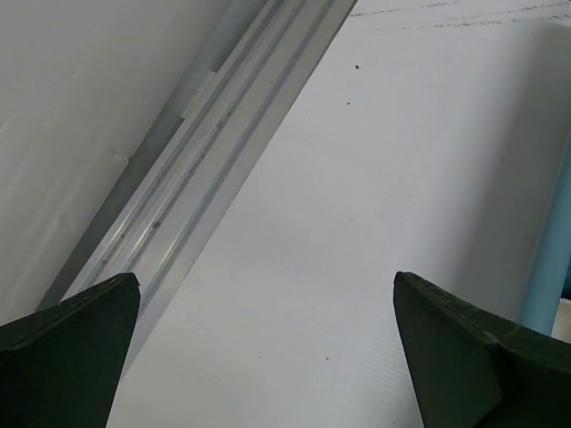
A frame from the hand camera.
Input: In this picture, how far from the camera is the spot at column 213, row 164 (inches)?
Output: Roughly 16.6 inches from the viewpoint.
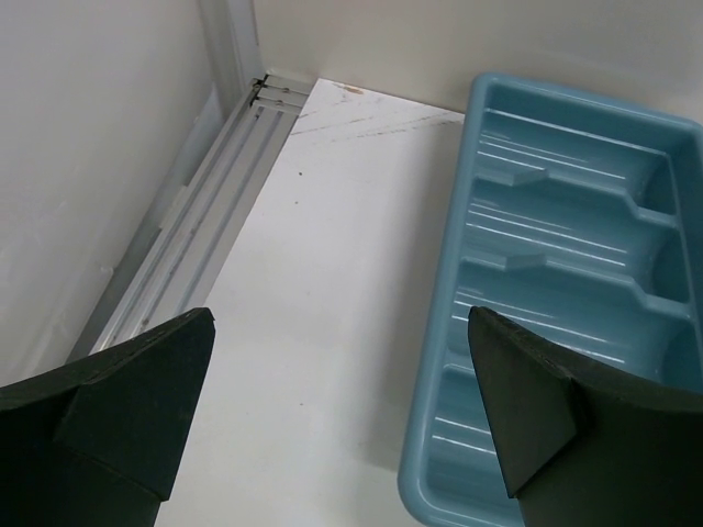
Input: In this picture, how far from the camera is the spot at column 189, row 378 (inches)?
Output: Roughly 5.1 inches from the viewpoint.
